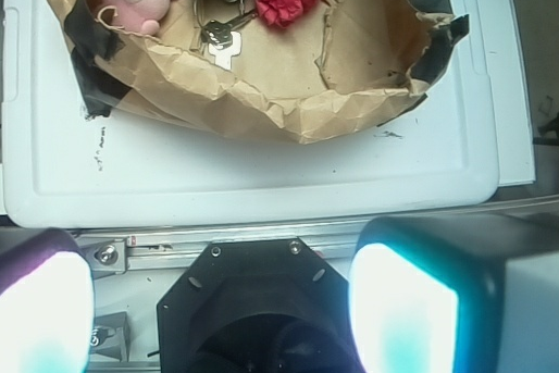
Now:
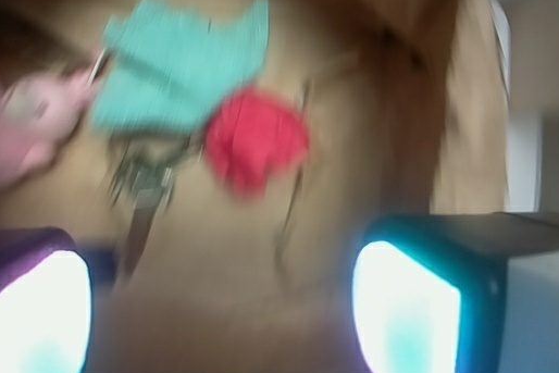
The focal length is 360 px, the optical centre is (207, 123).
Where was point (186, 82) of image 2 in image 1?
out of view
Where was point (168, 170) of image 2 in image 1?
[233, 30]
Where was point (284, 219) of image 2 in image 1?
[320, 49]
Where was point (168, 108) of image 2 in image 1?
out of view
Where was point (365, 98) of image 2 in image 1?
out of view
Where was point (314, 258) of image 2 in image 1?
[348, 73]
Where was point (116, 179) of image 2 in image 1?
[200, 42]
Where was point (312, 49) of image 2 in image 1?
out of view
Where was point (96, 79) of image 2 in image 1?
out of view
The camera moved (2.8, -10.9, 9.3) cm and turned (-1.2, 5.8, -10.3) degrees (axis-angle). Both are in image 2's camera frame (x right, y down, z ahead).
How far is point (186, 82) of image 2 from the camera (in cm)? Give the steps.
In image 1: out of view, so can't triangulate
Depth by eye ≈ 16.9 cm
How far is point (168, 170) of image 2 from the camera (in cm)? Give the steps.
In image 1: (233, 30)
Lens distortion: small
Corrected for the turn = (233, 30) rotated by (1.2, -5.8, 10.3) degrees = (214, 25)
Shift in y = 25 - 170 = -145 px
Pixels from centre = 25 - 123 = -98 px
Depth = (focal length * move down - pixels from centre * move ahead) / shift = (360 * (-10.9) - (-98) * 9.3) / (-145) = (-3924 - (-911.4)) / (-145) = -3012.6 / (-145) = 20.8 cm
